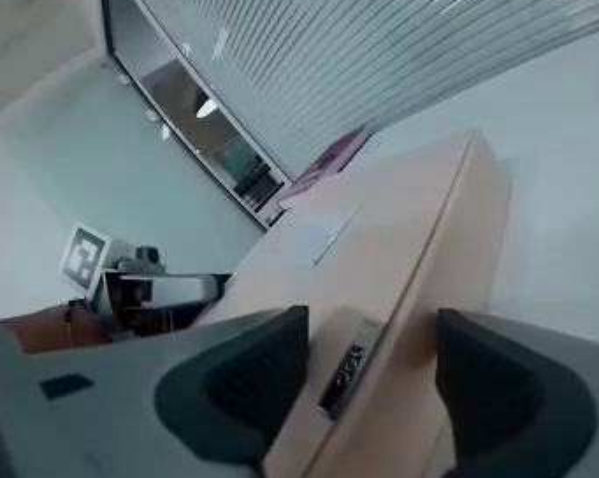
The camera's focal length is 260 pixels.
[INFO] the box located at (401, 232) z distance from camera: 11.5 centimetres
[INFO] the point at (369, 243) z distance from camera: 12.5 centimetres
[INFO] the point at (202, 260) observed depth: 182.7 centimetres
